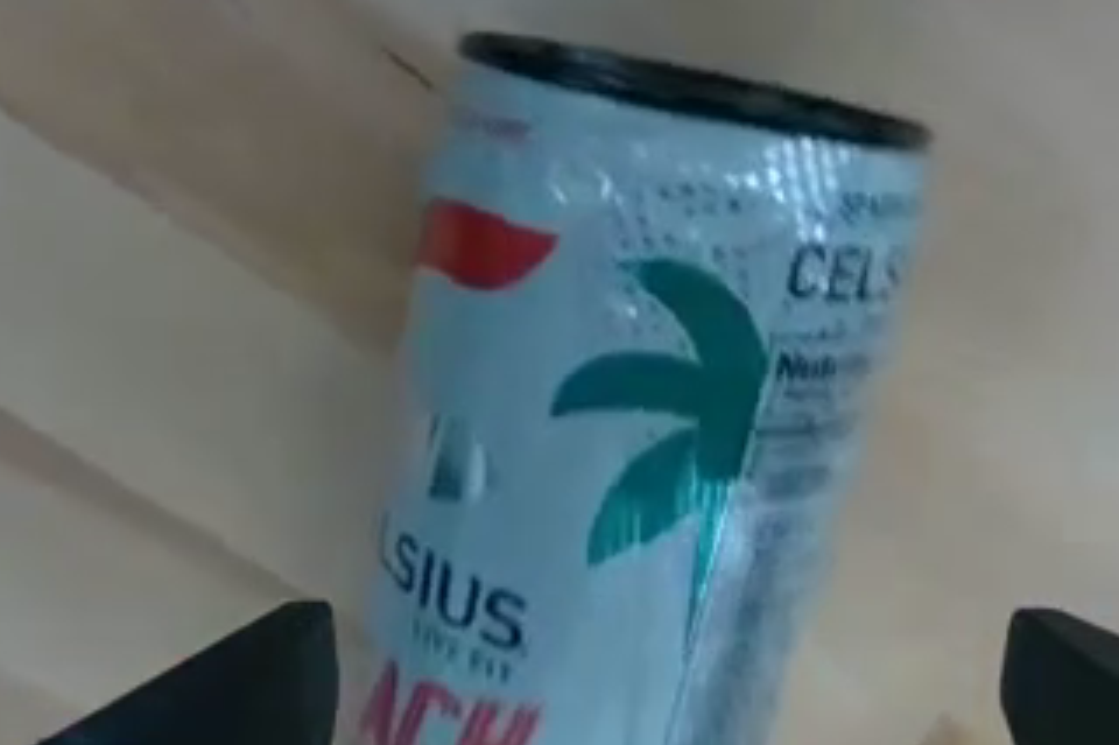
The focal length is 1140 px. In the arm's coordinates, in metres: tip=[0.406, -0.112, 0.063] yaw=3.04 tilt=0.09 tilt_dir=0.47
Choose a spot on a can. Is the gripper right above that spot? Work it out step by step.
Can: at (673, 215)
Spot straight below the gripper: (673, 586)
Error right in the image ≈ -0.001 m
Error up in the image ≈ 0.039 m
Image right, in the arm's axes = (cos(yaw), sin(yaw)) = (cos(3.04), sin(3.04)) = (-0.995, 0.101)
Image up, in the arm's axes = (-sin(yaw), cos(yaw)) = (-0.101, -0.995)
Move = error right * image right + error up * image up = -0.001 * (-0.995, 0.101) + 0.039 * (-0.101, -0.995) = (-0.003, -0.039) m
New position = tip + move = (0.406, -0.112) + (-0.003, -0.039) = (0.403, -0.151) m
Length of the move = sqrt((-0.003)^2 + (-0.039)^2) = 0.039 m
Lined up (within 0.02 m)? 0.039 >= 0.02, so no
